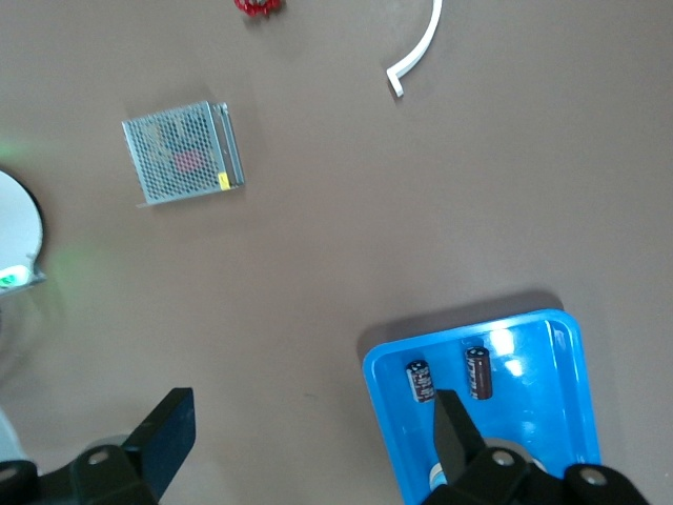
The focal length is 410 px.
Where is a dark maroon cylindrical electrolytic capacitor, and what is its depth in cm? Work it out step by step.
Pixel: (477, 355)
Edges: (476, 346), (482, 398)
Size in the image = sqrt((482 - 476)^2 + (398 - 346)^2) = 52 px
Real size ≈ 6.6 cm
Depth = focal length * real size / size in the image = 410 * 6.6 / 52 = 52.0 cm
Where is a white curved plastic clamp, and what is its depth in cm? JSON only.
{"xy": [410, 60], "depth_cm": 42.7}
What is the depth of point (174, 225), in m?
0.532
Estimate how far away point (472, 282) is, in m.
0.506
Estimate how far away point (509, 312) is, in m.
0.511
